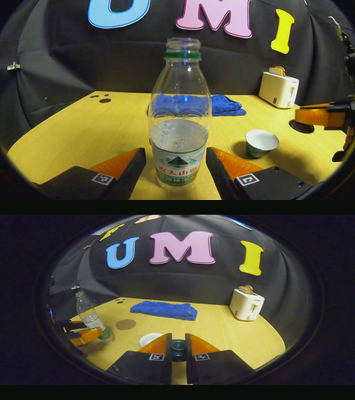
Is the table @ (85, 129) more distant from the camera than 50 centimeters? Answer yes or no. No
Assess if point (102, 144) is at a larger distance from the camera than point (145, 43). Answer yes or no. No
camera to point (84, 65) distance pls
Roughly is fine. 44 centimeters
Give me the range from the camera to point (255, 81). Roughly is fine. 57 centimeters
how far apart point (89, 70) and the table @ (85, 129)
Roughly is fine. 34 centimeters
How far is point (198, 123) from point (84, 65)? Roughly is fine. 58 centimeters
